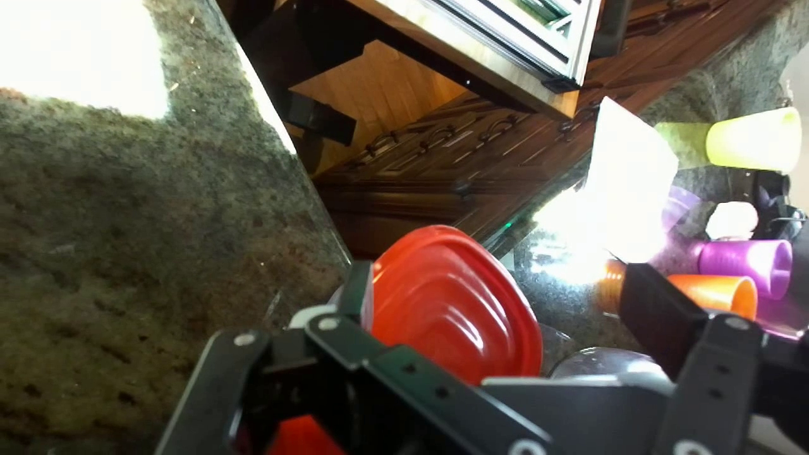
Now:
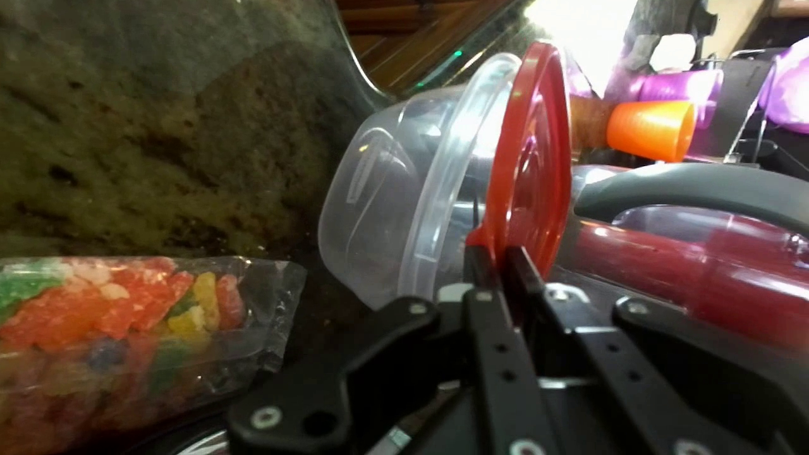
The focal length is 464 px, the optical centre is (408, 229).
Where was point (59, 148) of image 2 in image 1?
[130, 378]
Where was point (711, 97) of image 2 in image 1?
[779, 267]
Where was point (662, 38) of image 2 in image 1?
[718, 206]
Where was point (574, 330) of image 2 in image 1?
on the gripper
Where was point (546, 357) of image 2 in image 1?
on the gripper
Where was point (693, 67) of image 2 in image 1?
[756, 234]
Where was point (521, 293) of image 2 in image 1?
on the gripper
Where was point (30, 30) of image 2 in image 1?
[124, 308]
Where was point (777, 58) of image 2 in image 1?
out of view
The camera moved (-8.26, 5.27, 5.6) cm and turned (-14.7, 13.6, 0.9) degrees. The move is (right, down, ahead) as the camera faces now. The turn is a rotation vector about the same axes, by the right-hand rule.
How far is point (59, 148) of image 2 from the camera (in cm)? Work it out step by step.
In image 1: (130, 378)
Lens distortion: small
With the camera's turn undone = (130, 378) rotated by (14.7, -13.6, -0.9) degrees = (-24, 275)
Parallax in y = 275 − 148 = 127 px
Pixels from centre = 275 − 229 = 46 px
Depth = (focal length × move down − pixels from centre × move ahead) ÷ parallax = (464 × 5.27 − 46 × 5.6) ÷ 127 = (2445.28 − 257.6) ÷ 127 = 2187.68 ÷ 127 = 17.2 cm
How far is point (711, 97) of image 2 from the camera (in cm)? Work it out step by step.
In image 1: (779, 267)
Lens distortion: small
With the camera's turn undone = (779, 267) rotated by (14.7, -13.6, -0.9) degrees = (627, 145)
Parallax in x = 627 − 711 = -84 px
Pixels from centre = 627 − 408 = 219 px
Depth = (focal length × move right − pixels from centre × move ahead) ÷ parallax = (464 × (-8.26) − 219 × 5.6) ÷ (-84) = (-3832.64 − 1226.4) ÷ (-84) = -5059.04 ÷ (-84) = 60.2 cm
